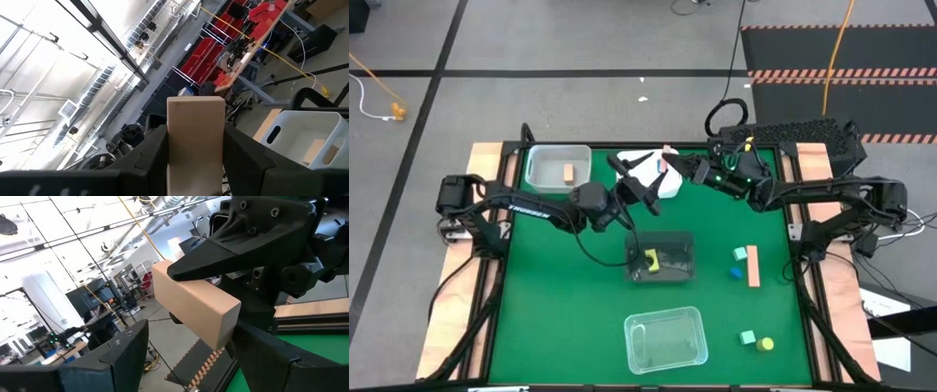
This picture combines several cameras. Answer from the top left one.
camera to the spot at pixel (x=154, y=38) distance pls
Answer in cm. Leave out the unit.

443.8

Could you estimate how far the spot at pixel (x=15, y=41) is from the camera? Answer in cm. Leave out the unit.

221.4

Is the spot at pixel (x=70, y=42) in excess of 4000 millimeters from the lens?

No.

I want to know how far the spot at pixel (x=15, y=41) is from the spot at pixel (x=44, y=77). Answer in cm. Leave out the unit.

68.1

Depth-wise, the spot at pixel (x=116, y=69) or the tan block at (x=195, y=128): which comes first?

tan block at (x=195, y=128)

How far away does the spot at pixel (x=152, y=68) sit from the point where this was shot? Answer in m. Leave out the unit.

4.522

